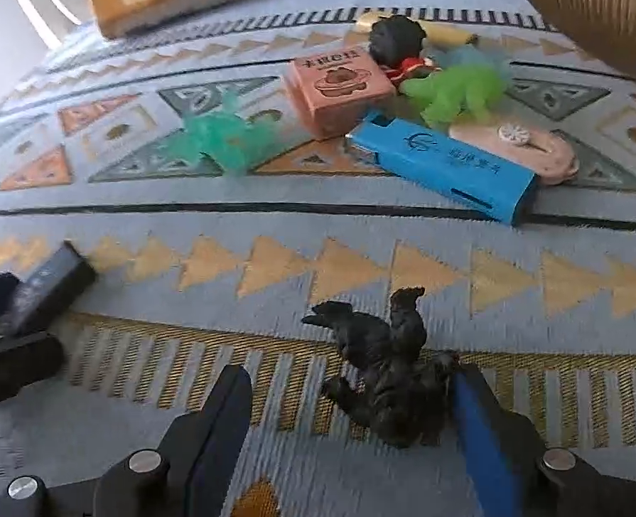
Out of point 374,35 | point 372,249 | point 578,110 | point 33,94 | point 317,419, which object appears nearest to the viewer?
point 317,419

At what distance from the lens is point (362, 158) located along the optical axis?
0.187m

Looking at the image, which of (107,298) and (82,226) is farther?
(82,226)

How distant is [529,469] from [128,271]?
162mm

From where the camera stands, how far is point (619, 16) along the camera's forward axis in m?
0.149

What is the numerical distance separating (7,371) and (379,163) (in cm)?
16.9

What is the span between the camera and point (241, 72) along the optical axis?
10.25 inches

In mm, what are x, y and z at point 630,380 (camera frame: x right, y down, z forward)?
(99, 39, 110)

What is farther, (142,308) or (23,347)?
(142,308)

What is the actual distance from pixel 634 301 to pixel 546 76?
15.3 cm

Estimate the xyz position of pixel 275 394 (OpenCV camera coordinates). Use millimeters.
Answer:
(-14, 42, 131)

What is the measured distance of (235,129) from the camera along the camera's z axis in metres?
0.197

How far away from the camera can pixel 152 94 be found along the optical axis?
0.268 m

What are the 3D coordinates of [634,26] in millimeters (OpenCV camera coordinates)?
(149, -112, 146)

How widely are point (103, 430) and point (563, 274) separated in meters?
0.171

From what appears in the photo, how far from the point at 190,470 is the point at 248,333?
7.3cm

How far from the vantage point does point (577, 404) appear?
110 millimetres

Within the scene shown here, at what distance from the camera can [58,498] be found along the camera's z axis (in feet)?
0.216

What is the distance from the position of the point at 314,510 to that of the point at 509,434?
0.059 m

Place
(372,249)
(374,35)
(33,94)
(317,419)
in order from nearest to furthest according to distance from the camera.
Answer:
(317,419)
(372,249)
(374,35)
(33,94)

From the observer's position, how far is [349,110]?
0.190 meters

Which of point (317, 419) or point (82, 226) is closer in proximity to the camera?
point (317, 419)

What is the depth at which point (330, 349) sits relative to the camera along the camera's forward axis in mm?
137
